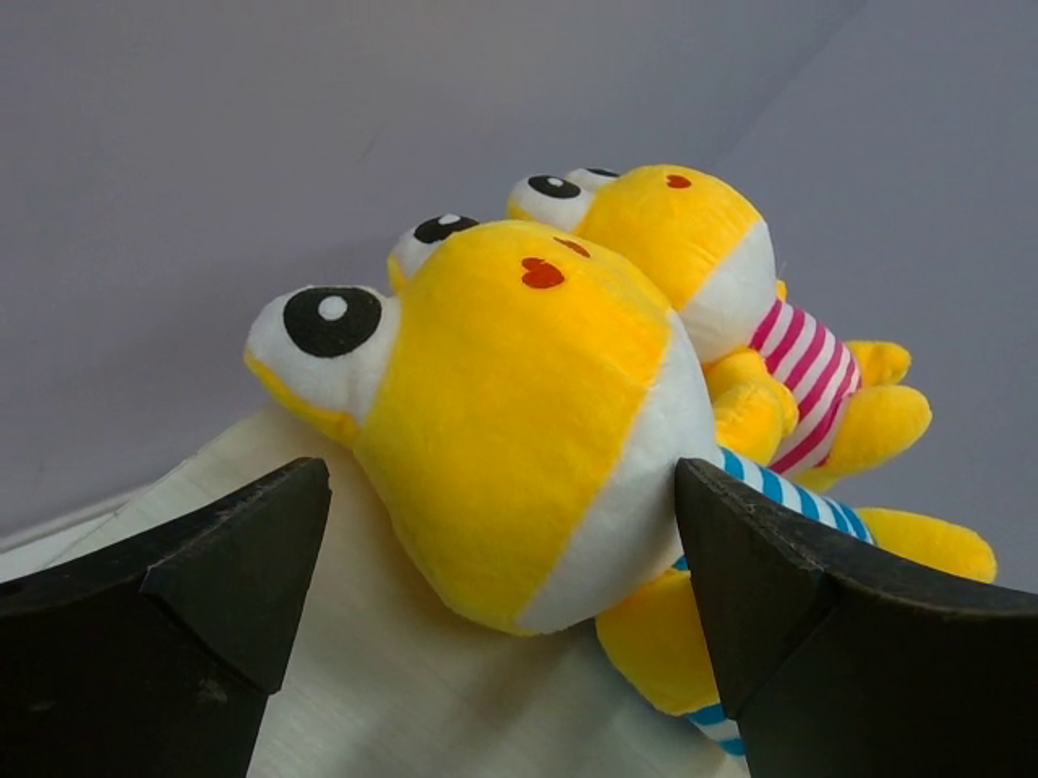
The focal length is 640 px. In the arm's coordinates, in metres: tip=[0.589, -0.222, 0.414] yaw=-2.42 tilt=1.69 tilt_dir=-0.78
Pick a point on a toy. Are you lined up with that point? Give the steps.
Toy: at (675, 219)
Where the gripper would land if lowered vertically: (498, 467)
Offset right in the picture ≈ 0.063 m
Offset up in the picture ≈ 0.139 m
Picture right, in the arm's axes = (cos(yaw), sin(yaw)) = (cos(-2.42), sin(-2.42)) = (-0.751, -0.661)
Picture up, in the arm's axes = (-sin(yaw), cos(yaw)) = (0.661, -0.751)
Move = offset right * picture right + offset up * picture up = 0.063 * (-0.751, -0.661) + 0.139 * (0.661, -0.751) = (0.045, -0.146) m
New position = tip + move = (0.589, -0.222) + (0.045, -0.146) = (0.634, -0.368) m
Distance to move = sqrt(0.045^2 + (-0.146)^2) = 0.153 m
Lined up (within 0.02 m)? 0.153 >= 0.02, so no
